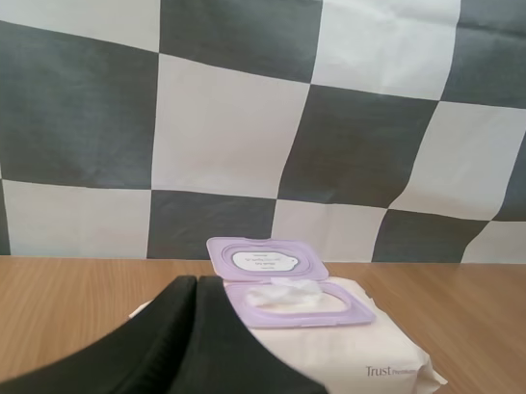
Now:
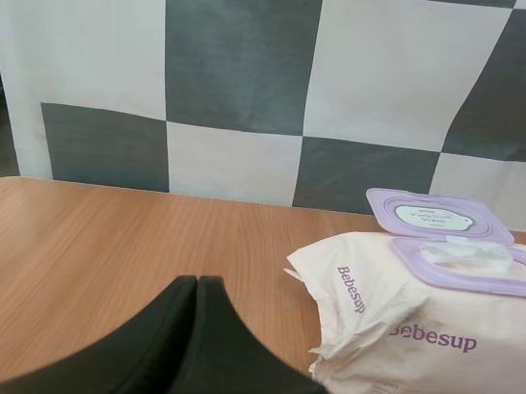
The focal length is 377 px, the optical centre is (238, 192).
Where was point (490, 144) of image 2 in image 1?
[314, 190]
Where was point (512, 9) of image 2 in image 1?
[309, 84]
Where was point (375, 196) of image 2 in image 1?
[214, 245]
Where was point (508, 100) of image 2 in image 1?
[321, 155]
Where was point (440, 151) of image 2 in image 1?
[276, 198]
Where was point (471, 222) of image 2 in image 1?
[297, 261]
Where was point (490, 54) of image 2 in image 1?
[302, 118]
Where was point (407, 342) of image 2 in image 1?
hidden
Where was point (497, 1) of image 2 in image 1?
[298, 77]
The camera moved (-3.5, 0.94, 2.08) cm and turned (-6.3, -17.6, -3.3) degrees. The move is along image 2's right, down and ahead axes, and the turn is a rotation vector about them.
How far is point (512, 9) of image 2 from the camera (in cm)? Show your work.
In image 1: (309, 84)
Lens distortion: small
Corrected for the turn = (309, 84) rotated by (6.3, 17.6, 3.3) degrees = (456, 29)
Parallax in x = 456 - 512 = -56 px
Pixels from centre = 456 - 238 = 218 px
Depth = (focal length × move right - pixels from centre × move ahead) / parallax = (377 × (-3.5) - 218 × 2.08) / (-56) = (-1319.5 - 453.44) / (-56) = -1772.94 / (-56) = 31.7 cm
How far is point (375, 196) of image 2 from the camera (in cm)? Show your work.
In image 1: (214, 245)
Lens distortion: small
Corrected for the turn = (214, 245) rotated by (6.3, 17.6, 3.3) degrees = (330, 206)
Parallax in x = 330 - 375 = -45 px
Pixels from centre = 330 - 238 = 92 px
Depth = (focal length × move right - pixels from centre × move ahead) / parallax = (377 × (-3.5) - 92 × 2.08) / (-45) = (-1319.5 - 191.36) / (-45) = -1510.86 / (-45) = 33.6 cm
